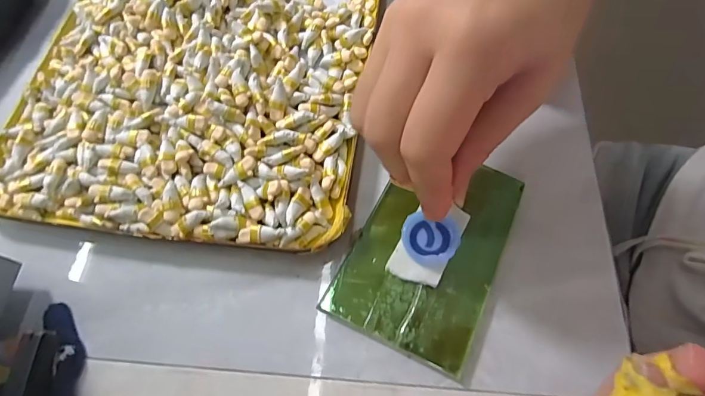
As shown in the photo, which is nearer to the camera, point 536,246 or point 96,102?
point 536,246

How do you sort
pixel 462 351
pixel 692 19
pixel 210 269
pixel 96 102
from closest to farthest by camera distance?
pixel 462 351 → pixel 210 269 → pixel 96 102 → pixel 692 19

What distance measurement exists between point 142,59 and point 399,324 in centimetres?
19.9

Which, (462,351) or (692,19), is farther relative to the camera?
(692,19)

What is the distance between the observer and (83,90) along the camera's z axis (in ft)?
0.77

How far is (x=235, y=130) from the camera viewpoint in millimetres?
216

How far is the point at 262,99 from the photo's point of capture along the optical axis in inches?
8.49

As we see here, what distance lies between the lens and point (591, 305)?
18.4cm

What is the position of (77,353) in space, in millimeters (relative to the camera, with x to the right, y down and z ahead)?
(-127, 72, 190)

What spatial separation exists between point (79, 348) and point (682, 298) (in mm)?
367

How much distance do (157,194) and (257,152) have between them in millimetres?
56

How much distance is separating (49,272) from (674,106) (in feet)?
4.54

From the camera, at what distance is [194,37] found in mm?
239

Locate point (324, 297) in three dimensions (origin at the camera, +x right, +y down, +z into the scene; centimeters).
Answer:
(-1.3, 4.7, 19.5)

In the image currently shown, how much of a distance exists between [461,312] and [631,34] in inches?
52.48

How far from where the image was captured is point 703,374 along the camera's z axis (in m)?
0.10

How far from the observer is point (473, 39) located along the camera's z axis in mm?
124

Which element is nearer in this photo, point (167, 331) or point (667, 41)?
point (167, 331)

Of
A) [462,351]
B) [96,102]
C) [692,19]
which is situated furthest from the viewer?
[692,19]

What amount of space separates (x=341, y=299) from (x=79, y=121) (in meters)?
0.17

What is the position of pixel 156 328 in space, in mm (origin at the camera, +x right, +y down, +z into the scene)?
(-94, 62, 196)

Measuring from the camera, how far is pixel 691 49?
43.75 inches

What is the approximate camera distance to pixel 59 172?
0.709 feet
